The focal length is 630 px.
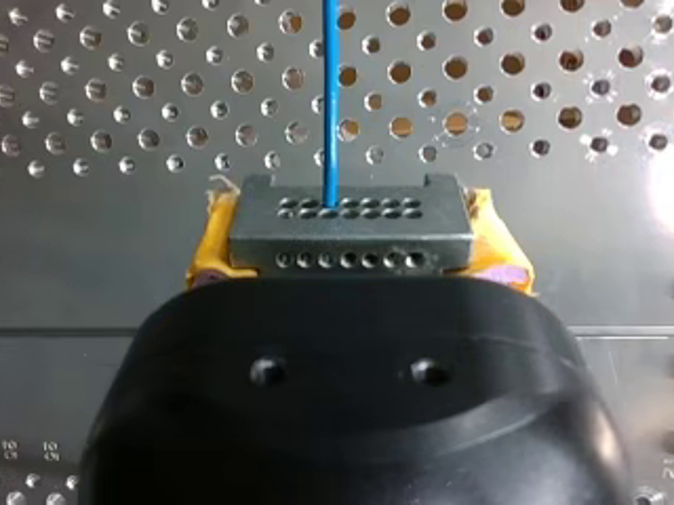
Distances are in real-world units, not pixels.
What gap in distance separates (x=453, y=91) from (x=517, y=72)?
2.4 centimetres

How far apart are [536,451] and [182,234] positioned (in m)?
0.208

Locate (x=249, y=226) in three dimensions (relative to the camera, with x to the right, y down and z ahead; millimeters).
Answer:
(-16, -5, 114)

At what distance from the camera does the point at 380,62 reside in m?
0.234

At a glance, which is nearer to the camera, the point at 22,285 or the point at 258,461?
the point at 258,461

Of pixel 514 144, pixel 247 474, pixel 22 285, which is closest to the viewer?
pixel 247 474

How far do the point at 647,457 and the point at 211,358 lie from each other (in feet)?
0.739

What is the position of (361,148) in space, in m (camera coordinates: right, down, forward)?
(0.009, -0.040, 0.240)

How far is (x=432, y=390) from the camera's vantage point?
0.071m

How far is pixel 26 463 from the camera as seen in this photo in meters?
0.283

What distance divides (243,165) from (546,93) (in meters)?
0.116

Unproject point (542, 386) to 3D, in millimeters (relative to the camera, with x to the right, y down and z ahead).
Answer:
(23, 15, 72)

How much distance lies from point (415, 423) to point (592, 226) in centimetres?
18.9

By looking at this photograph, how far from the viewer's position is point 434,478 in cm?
6.4

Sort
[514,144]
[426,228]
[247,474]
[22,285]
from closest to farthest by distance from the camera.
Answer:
1. [247,474]
2. [426,228]
3. [514,144]
4. [22,285]

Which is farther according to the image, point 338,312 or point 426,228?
point 426,228

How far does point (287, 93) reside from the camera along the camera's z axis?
241 mm

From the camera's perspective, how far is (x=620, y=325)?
0.780 ft

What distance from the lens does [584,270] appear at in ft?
0.775

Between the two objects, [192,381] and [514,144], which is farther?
[514,144]

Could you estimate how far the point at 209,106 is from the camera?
24.6cm

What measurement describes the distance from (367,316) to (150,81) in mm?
198

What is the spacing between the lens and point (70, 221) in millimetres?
261
